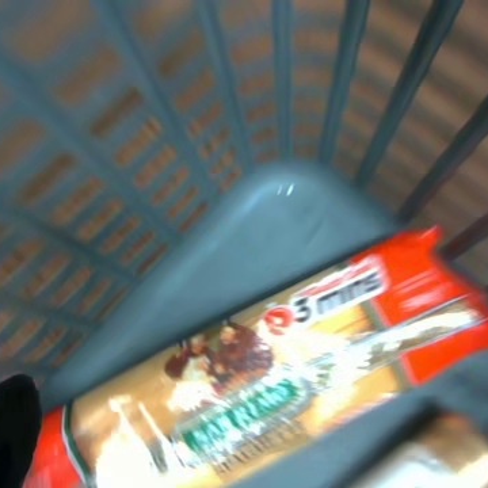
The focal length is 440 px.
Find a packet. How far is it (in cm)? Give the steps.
Location: (231, 399)
Edges: (233, 315), (293, 450)
Size in pixels = sqrt((293 - 233)**2 + (450 - 315)**2) = 148 px
True size ~ 8.2 cm
Distance = focal length * true size / size in pixels = 440 * 8.2 / 148 = 24.4 cm
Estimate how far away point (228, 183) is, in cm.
28.2
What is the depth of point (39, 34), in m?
0.128
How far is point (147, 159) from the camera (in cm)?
20.4
